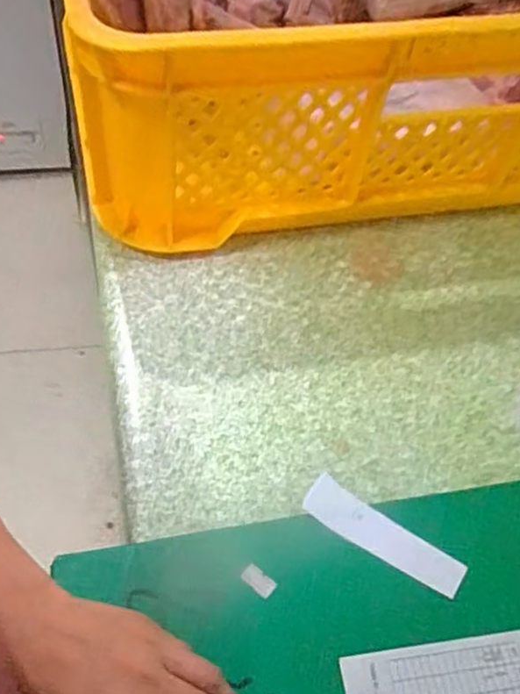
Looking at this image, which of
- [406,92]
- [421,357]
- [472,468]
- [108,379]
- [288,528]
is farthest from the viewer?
[108,379]

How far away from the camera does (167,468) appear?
0.420 metres

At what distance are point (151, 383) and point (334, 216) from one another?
206mm

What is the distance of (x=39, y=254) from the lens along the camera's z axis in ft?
5.259

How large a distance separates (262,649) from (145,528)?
0.105 meters

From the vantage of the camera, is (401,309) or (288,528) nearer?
(288,528)

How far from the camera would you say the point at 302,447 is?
443mm

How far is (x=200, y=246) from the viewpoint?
1.727 feet

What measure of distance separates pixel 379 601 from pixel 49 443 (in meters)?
1.074

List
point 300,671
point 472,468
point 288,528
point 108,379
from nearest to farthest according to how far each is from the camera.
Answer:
point 300,671 → point 288,528 → point 472,468 → point 108,379

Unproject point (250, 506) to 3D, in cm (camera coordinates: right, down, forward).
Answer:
(-0.6, 10.5, 41.0)

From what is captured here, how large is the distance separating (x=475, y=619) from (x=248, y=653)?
0.460ft

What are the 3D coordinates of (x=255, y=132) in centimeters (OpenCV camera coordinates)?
(-0.5, -13.9, 47.7)

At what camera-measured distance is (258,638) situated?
355 millimetres

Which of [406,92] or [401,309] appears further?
[406,92]

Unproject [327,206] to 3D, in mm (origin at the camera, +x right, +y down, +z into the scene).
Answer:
(50, -103, 542)

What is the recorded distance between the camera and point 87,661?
0.921 ft

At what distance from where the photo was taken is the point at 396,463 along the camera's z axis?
0.443m

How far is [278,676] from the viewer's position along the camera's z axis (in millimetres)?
343

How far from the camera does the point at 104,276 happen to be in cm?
51.3

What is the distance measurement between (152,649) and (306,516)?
0.144 metres

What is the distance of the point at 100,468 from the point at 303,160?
0.943 m

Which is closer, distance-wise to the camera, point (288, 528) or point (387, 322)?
point (288, 528)
